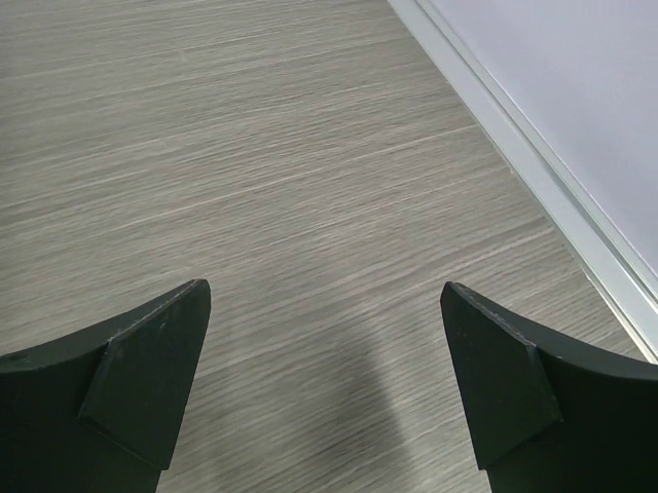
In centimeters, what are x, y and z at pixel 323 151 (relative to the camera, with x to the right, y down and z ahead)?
(-0.5, -5.9, 25.0)

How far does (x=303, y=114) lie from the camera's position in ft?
0.856

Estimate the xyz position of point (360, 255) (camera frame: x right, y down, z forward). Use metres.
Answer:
(0.016, 0.005, 0.221)

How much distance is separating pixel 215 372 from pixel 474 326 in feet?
0.397

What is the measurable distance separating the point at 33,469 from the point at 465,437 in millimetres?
171

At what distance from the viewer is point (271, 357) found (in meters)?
0.190

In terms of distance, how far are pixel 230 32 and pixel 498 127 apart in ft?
0.679

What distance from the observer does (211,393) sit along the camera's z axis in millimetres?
179

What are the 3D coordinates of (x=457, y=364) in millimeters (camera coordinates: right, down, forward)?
(42, 39, 133)

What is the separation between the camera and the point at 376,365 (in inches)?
7.68

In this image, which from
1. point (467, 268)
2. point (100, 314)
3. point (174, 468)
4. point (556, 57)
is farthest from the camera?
point (556, 57)

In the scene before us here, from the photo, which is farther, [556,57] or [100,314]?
[556,57]

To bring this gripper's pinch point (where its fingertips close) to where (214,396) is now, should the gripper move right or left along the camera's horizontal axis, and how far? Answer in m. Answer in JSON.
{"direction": "left", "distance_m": 0.049}

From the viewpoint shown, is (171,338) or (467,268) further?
(467,268)

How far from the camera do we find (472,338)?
118 mm

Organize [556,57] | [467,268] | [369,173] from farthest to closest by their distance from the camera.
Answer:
1. [556,57]
2. [369,173]
3. [467,268]

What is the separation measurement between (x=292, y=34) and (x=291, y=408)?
25.8cm

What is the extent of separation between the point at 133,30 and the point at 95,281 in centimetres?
18.6

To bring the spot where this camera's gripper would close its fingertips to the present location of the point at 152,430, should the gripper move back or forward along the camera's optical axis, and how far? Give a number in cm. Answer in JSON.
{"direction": "back", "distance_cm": 4.5}

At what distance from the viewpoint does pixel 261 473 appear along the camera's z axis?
0.168 metres

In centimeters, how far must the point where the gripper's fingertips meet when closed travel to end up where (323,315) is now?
5.6

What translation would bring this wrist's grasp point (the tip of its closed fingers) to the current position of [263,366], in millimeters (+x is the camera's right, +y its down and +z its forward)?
(-28, 38, 38)

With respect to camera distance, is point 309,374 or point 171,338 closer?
point 171,338

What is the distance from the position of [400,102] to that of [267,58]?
98mm

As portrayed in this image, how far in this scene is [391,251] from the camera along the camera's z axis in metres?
0.225

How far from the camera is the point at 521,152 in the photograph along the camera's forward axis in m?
0.286

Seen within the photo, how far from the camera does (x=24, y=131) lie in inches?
8.90
